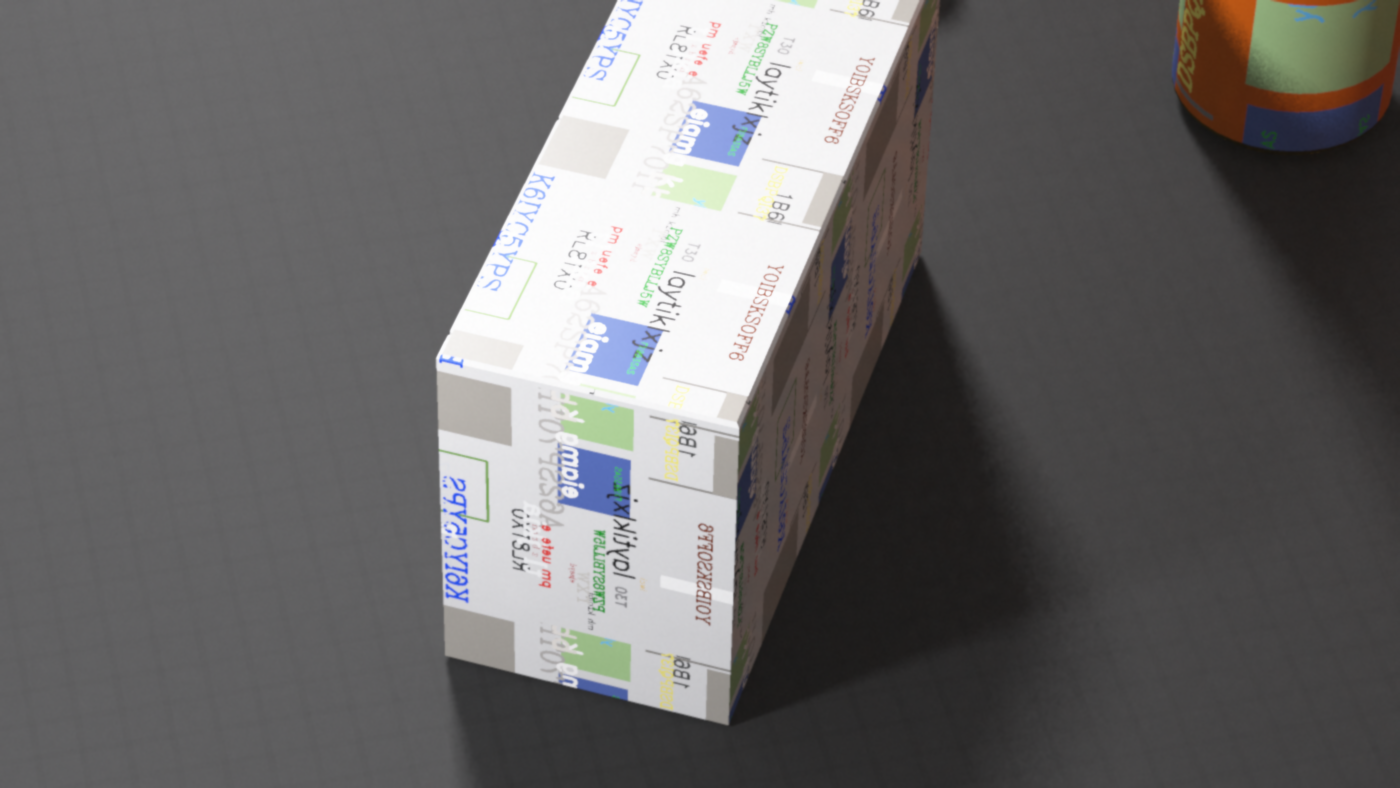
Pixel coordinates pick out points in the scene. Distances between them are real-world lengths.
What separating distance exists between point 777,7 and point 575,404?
0.125m

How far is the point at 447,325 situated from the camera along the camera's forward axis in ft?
3.403

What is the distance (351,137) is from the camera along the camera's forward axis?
108.3 centimetres

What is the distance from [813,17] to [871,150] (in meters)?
0.035

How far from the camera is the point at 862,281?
988 mm

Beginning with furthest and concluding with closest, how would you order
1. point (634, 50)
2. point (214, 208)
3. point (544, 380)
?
1. point (214, 208)
2. point (634, 50)
3. point (544, 380)

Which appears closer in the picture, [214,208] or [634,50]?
[634,50]

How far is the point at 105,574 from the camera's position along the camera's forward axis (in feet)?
3.214

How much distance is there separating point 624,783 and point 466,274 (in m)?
0.158

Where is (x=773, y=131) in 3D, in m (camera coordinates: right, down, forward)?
(0.015, -0.055, 0.952)

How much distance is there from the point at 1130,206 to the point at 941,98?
0.189 feet

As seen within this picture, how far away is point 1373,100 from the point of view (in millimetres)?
1078

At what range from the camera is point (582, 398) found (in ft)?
2.944

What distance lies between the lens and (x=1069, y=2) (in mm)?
1124

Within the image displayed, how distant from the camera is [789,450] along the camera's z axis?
948 mm

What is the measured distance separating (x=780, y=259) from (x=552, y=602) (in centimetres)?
8.7

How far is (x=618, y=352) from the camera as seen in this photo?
903 millimetres

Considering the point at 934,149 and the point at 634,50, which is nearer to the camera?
the point at 634,50

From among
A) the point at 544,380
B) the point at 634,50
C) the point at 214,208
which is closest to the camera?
the point at 544,380

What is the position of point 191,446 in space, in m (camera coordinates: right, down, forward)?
(-0.113, 0.012, 1.008)

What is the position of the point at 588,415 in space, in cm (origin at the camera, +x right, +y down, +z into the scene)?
(-2.2, 0.4, 90.0)

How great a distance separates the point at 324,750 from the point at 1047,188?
0.240 meters
